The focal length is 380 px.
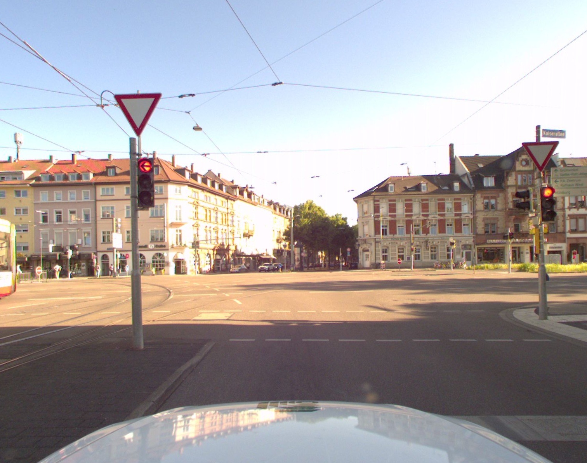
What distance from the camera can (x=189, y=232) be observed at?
59.8 m

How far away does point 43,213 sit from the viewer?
160ft

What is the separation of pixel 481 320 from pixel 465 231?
55.3 m

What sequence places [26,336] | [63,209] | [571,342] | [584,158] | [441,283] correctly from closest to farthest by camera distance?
[571,342] < [26,336] < [441,283] < [63,209] < [584,158]

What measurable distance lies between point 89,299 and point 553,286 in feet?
67.2

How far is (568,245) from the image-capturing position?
58.1m

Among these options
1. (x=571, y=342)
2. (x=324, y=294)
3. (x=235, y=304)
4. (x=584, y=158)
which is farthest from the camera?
(x=584, y=158)

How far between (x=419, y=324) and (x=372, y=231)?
50.4 metres

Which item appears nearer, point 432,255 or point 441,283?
point 441,283

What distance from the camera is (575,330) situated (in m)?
7.57

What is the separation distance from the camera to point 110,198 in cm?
5794

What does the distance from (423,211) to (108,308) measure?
53.5 meters

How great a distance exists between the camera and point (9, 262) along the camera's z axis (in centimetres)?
1504

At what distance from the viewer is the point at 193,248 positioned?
60.7 m

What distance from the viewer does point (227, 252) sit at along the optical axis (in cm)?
7284

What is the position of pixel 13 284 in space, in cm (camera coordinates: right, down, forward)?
(-1202, 226, 1569)

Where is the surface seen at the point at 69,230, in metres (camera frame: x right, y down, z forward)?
(-34.70, -0.09, 57.42)

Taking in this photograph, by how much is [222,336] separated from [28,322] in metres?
5.51

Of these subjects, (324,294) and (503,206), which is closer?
(324,294)

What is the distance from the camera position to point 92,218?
5771 cm

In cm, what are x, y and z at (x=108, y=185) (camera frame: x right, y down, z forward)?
(-2876, -702, 5803)

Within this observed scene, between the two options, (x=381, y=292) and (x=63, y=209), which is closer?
(x=381, y=292)

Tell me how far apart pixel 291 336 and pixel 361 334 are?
1.43 meters
